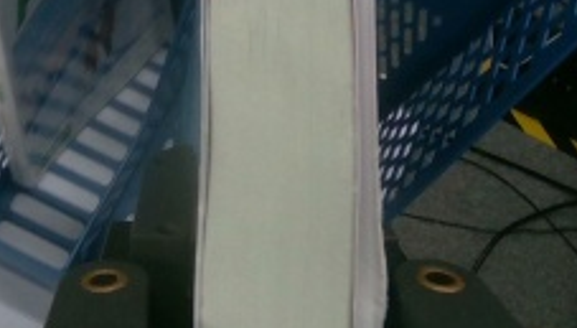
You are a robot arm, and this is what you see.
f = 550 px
Prompt: Pick the farther one: pixel (x=555, y=314) or pixel (x=458, y=69).
1: pixel (x=458, y=69)
2: pixel (x=555, y=314)
Response: 2: pixel (x=555, y=314)

Prompt: Give me the range from the camera to pixel (x=278, y=138).
1: 0.045 m
2: 0.073 m
Response: 2: 0.073 m

Prompt: What distance separates pixel (x=209, y=250) from pixel (x=410, y=275)?
1: 0.004 m
2: 0.014 m
3: 0.007 m
4: 0.028 m
Response: 4: 0.028 m

Prompt: Which is nearer to us in this shot, pixel (x=512, y=120) or pixel (x=410, y=275)?
1: pixel (x=410, y=275)
2: pixel (x=512, y=120)
Response: 1: pixel (x=410, y=275)

Prompt: From where the camera is, is pixel (x=519, y=214) the more distant one compared to pixel (x=209, y=250)?
1: Yes
2: No
Response: 1: Yes

